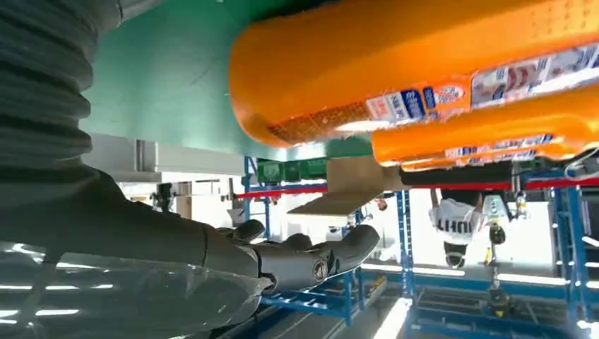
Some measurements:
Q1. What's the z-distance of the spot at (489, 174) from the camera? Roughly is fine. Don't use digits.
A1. seventy-three centimetres

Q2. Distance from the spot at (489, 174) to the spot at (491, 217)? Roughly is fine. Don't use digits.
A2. three hundred four centimetres

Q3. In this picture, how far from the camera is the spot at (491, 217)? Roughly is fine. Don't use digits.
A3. three hundred twenty-six centimetres

